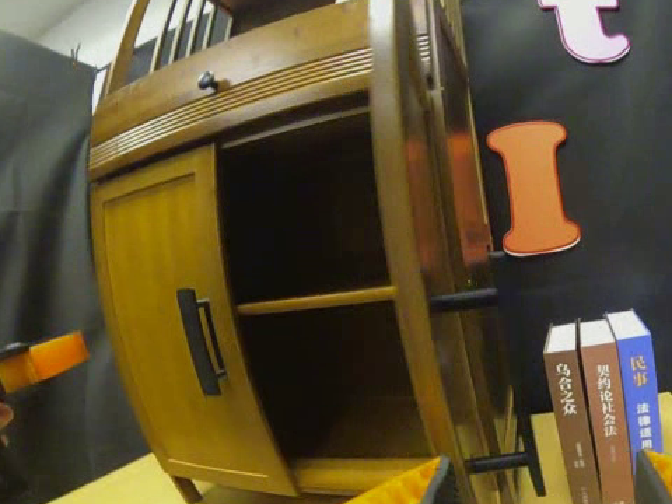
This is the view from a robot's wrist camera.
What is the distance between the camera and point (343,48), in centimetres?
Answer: Approximately 49.0 cm.
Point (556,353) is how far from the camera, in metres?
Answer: Approximately 0.435 m.
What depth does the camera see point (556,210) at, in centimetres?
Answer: Approximately 84.7 cm.
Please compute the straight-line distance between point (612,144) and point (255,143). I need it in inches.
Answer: Approximately 28.6 in.
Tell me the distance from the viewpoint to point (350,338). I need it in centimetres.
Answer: Approximately 92.8 cm.
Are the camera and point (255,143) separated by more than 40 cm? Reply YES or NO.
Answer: YES.
